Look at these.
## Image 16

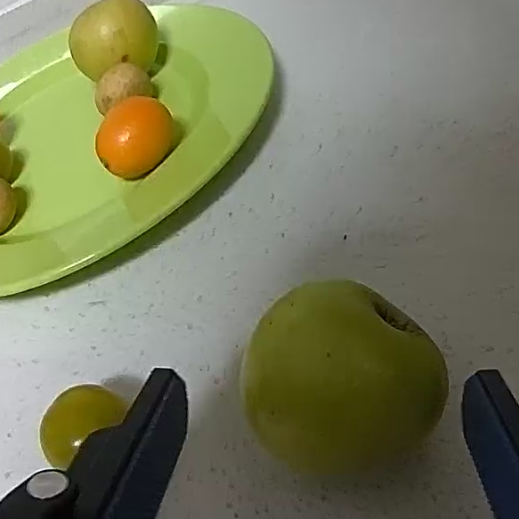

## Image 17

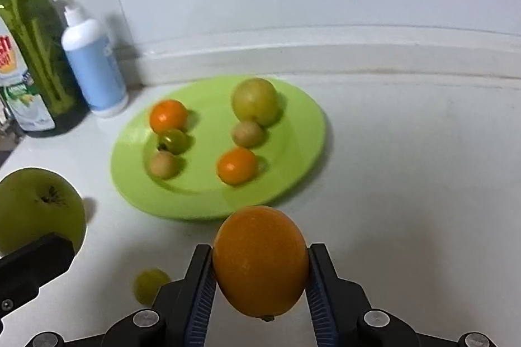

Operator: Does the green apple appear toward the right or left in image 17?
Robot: left
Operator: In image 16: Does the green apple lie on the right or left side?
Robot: right
